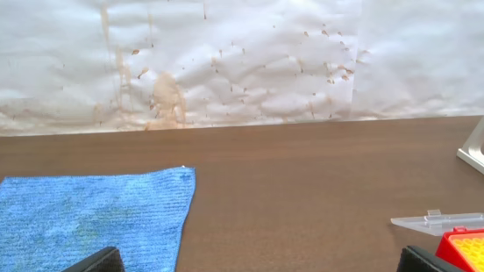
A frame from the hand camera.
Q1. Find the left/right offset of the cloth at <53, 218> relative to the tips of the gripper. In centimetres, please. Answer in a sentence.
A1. To line the gripper up with the cloth at <53, 218>, it needs to move 27.4 centimeters left.

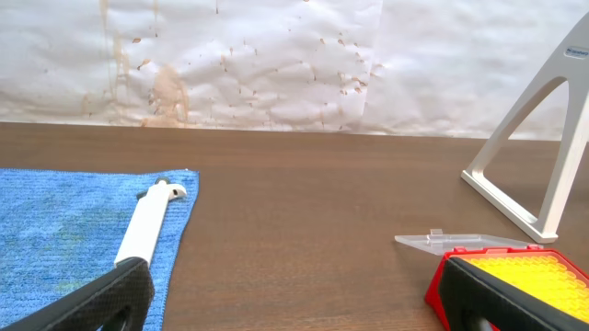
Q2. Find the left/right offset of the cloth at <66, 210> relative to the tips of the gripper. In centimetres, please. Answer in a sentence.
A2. To line the gripper up with the cloth at <66, 210>, it needs to move 27.9 centimeters left.

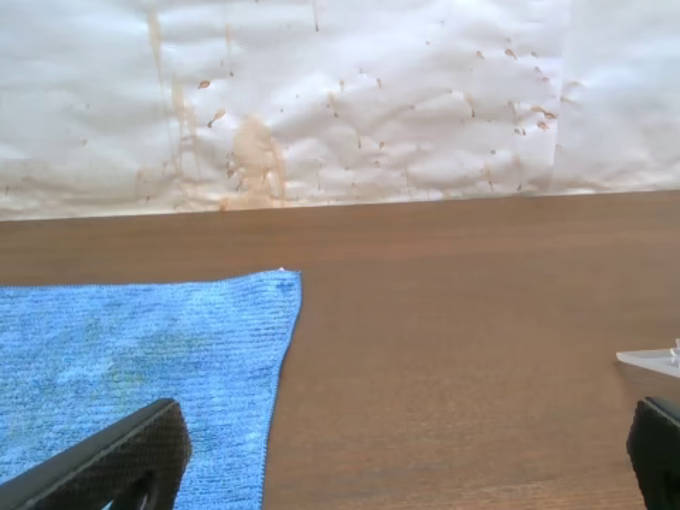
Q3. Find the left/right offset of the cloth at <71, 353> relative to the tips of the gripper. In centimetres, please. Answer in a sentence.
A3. To line the gripper up with the cloth at <71, 353>, it needs to move 27.5 centimeters left.

